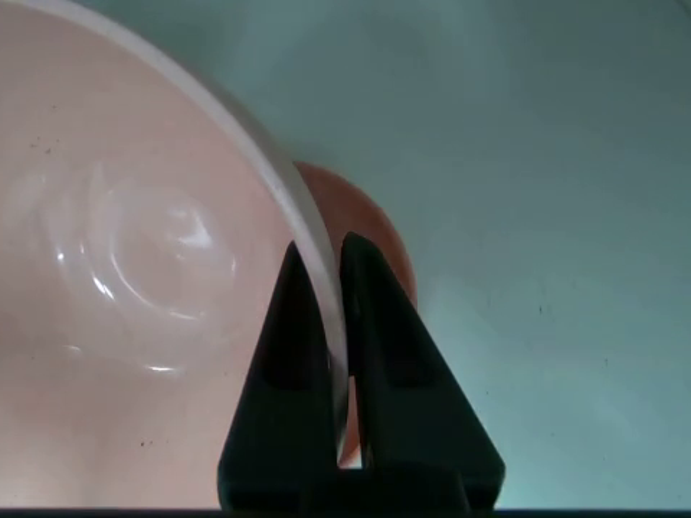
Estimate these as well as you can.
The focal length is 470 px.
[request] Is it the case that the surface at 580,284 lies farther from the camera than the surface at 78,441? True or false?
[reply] true
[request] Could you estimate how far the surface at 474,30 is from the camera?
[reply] 25.4 centimetres
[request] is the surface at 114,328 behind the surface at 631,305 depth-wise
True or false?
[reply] false
